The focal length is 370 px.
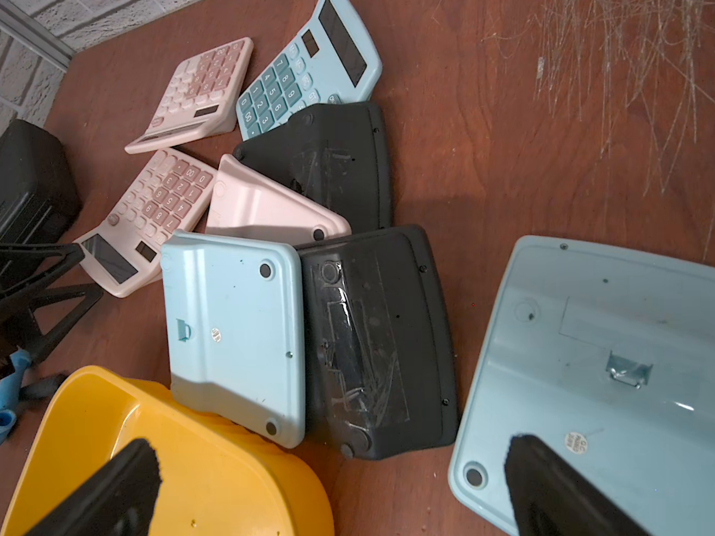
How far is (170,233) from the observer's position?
33.2cm

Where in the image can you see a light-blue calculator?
[650,372]

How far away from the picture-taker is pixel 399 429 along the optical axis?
0.20 meters

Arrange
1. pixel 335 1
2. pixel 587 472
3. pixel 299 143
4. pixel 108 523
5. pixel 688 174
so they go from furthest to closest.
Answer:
pixel 335 1, pixel 299 143, pixel 688 174, pixel 587 472, pixel 108 523

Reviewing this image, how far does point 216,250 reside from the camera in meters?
0.23

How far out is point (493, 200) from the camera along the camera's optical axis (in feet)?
0.80

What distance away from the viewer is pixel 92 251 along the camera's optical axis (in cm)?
35.5

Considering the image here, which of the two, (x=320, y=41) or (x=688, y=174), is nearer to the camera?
(x=688, y=174)

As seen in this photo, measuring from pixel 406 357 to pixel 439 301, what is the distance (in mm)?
34

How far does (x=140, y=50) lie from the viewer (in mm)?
506

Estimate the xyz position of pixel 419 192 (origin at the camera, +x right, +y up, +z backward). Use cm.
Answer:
(4.4, 5.2, -26.6)

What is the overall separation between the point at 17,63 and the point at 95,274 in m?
0.58

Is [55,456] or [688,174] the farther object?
[55,456]

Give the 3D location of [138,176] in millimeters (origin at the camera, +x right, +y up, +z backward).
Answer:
(-243, 95, -388)

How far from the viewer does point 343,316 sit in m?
0.20

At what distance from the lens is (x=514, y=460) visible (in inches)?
4.15

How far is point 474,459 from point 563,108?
8.11 inches

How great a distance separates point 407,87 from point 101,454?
0.38 m

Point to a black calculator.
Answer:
(373, 342)
